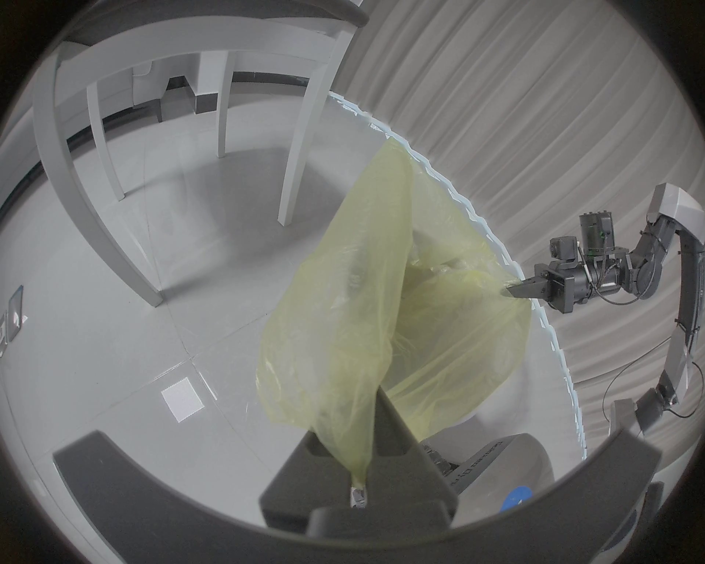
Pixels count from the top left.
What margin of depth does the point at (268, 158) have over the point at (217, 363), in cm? 28.4 centimetres
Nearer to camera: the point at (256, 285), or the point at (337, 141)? the point at (256, 285)
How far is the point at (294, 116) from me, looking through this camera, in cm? 80.4 centimetres
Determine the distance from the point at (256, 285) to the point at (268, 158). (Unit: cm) 48.6 centimetres
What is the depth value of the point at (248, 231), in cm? 40.0 centimetres
